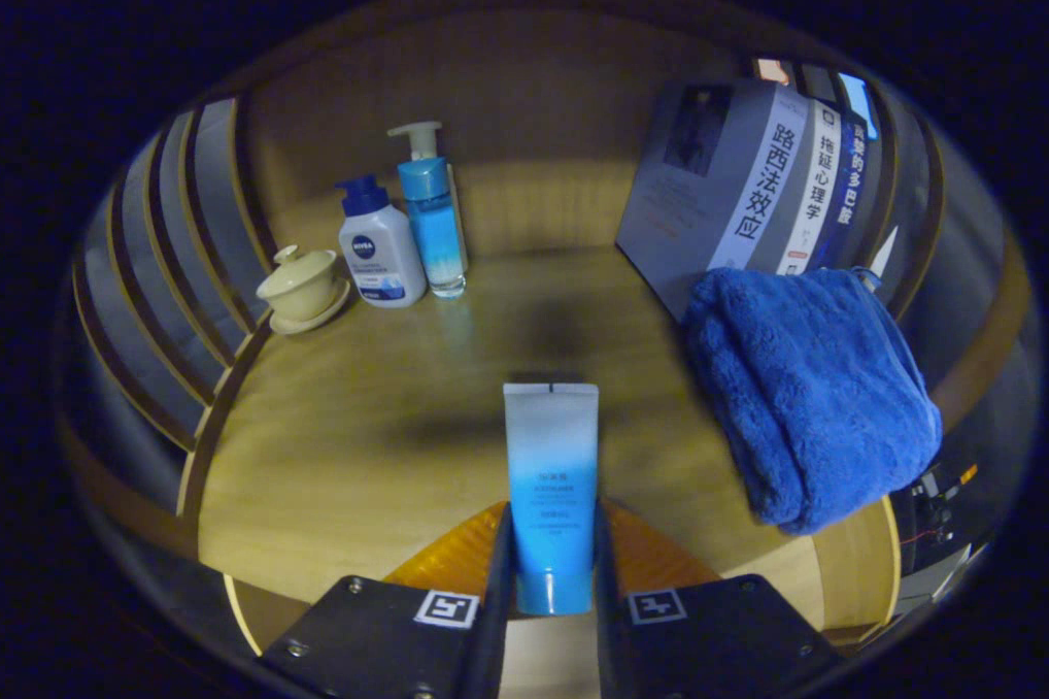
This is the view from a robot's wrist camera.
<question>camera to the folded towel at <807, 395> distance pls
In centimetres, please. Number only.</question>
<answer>13.0</answer>
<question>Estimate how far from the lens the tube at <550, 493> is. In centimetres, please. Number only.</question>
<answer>12.4</answer>
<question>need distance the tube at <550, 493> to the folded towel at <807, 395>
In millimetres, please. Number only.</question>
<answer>129</answer>
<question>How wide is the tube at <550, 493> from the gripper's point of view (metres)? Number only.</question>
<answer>0.035</answer>
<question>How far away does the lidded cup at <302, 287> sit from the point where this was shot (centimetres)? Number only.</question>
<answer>21.5</answer>
